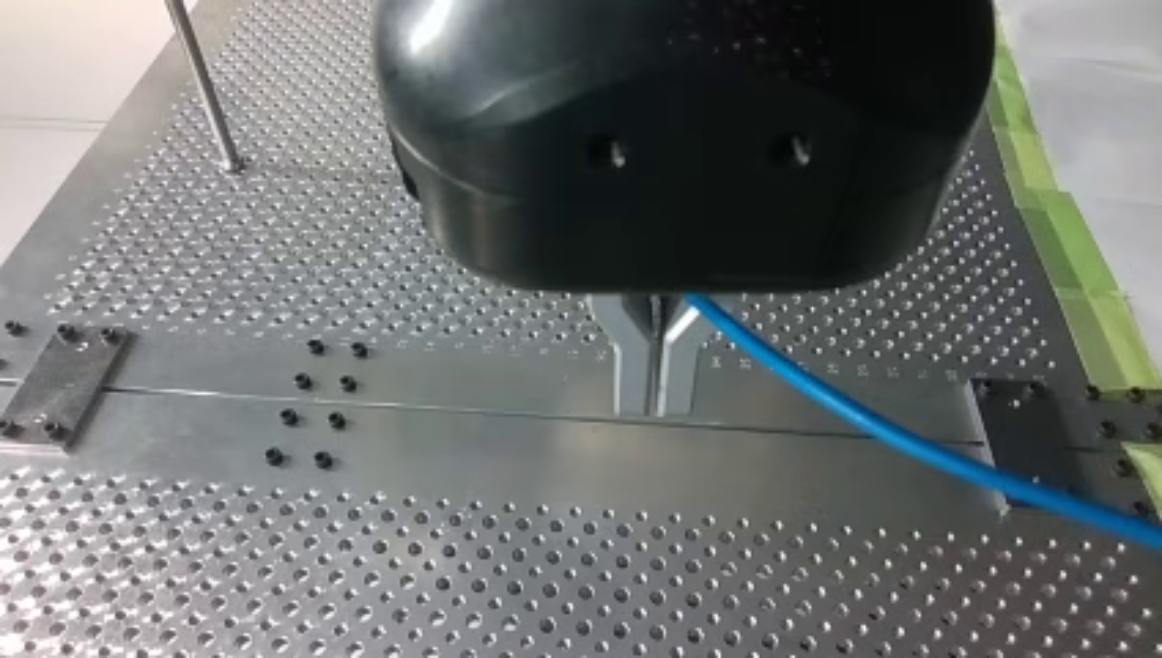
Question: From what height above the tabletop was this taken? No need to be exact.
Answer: 439 mm

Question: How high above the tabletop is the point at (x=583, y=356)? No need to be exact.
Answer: 0 mm

